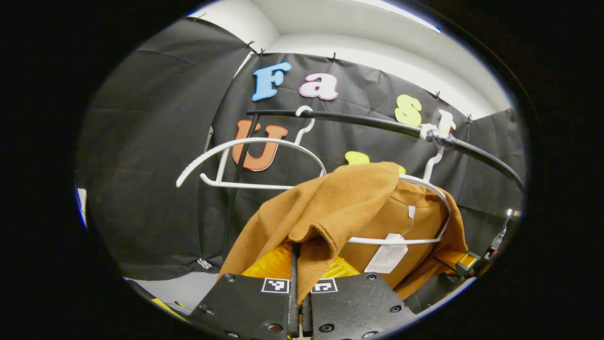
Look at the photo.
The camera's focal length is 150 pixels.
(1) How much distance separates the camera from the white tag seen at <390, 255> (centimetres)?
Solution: 15.2 centimetres
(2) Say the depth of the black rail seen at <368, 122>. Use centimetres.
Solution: 19.2 centimetres
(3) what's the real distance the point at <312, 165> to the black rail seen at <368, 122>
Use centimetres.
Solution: 52.2 centimetres
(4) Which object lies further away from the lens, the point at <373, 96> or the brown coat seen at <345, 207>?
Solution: the point at <373, 96>
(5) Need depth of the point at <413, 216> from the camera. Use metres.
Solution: 0.156 metres
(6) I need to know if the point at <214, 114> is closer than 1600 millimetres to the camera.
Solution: yes
